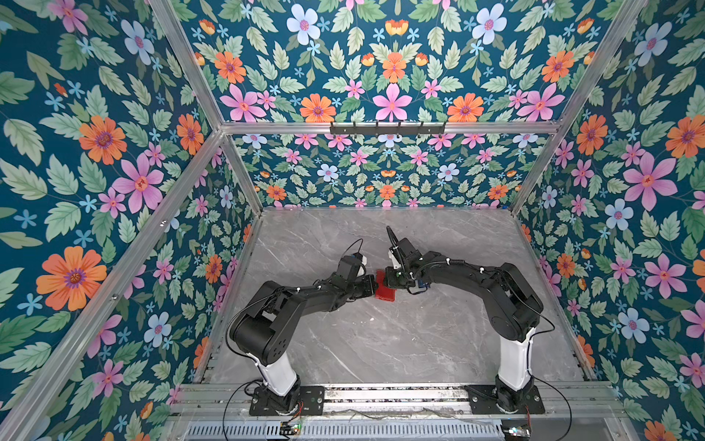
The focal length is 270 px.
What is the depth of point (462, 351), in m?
0.847
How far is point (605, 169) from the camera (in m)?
0.788
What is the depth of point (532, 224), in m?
1.148
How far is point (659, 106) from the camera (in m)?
0.637
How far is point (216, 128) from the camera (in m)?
0.939
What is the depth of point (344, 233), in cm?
115.4
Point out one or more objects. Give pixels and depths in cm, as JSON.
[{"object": "aluminium front rail", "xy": [591, 401], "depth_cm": 76.8}, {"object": "metal hook rail", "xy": [354, 130], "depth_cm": 94.1}]
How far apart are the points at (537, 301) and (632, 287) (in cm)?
40.8
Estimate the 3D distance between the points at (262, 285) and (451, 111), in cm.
80.9
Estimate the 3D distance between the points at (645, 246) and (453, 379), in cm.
61.2
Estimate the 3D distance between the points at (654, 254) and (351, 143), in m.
0.936
